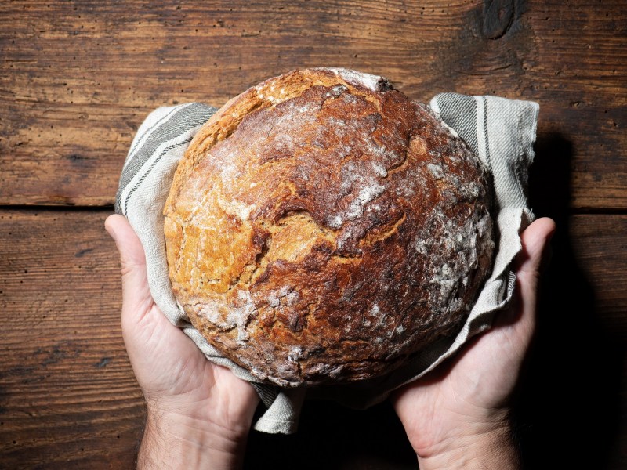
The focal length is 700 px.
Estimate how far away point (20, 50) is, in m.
0.632
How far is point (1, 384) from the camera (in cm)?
62.6
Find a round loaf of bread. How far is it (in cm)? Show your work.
Pixel: (326, 229)
Opposite edges: (168, 250), (488, 207)
Size in pixels = sqrt((488 - 168)^2 + (250 - 207)^2) = 323 px
Actual size ≈ 21.5 cm
Depth = focal length * actual size / size in pixels = 700 * 21.5 / 323 = 46.6 cm
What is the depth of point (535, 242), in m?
0.524
